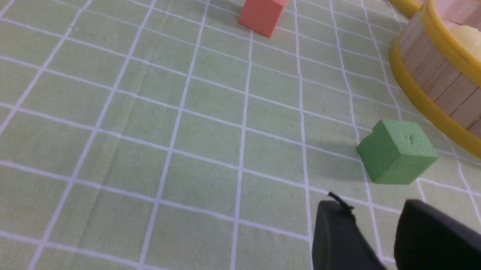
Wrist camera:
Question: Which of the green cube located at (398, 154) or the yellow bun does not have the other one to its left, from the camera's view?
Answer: the green cube

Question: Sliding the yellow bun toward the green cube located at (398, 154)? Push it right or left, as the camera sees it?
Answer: left

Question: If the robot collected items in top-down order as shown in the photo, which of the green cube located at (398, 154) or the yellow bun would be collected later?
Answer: the green cube

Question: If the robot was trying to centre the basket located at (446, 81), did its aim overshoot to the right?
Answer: no

